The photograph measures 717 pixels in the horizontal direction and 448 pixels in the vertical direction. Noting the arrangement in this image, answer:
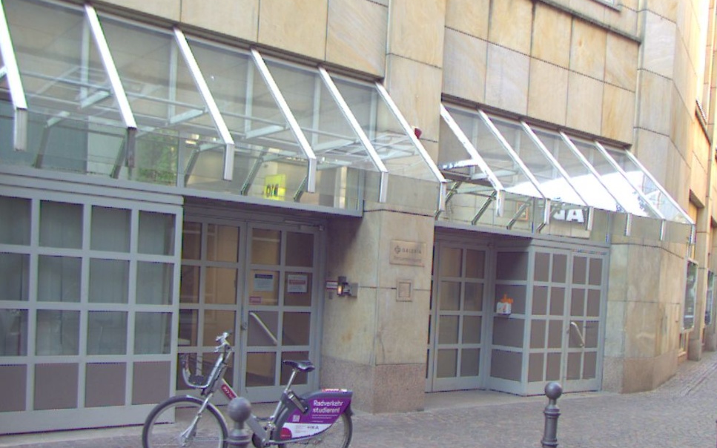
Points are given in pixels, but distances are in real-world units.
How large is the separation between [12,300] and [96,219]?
1.15 metres

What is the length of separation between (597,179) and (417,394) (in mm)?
5119

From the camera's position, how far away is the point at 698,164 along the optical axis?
1920 centimetres

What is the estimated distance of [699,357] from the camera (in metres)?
18.6

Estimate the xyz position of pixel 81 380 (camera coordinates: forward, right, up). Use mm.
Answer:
(6856, -2687, -1455)

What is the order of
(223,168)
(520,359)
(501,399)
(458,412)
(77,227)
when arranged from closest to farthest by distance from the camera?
(223,168)
(77,227)
(458,412)
(501,399)
(520,359)

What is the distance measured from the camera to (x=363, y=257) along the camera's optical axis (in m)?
8.92

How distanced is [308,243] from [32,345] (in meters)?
3.84

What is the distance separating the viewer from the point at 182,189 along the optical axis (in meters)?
7.63

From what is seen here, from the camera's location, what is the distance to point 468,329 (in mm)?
11686

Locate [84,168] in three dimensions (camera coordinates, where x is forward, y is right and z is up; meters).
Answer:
(7.03, -2.65, 0.51)

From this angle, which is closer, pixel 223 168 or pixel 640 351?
pixel 223 168

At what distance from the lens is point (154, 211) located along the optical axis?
7.61m

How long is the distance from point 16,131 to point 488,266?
7.88m

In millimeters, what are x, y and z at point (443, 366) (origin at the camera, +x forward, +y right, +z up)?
(12122, 1430, -2300)

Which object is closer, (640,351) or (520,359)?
(520,359)

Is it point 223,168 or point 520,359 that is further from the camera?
point 520,359

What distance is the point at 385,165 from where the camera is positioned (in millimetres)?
8894

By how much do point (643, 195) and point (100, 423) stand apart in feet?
28.9

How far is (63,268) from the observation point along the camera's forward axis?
6986 millimetres

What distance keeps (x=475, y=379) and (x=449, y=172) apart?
3.36 metres

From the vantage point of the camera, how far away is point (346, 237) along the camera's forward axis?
9232mm

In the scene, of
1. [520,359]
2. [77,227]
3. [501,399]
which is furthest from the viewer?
[520,359]
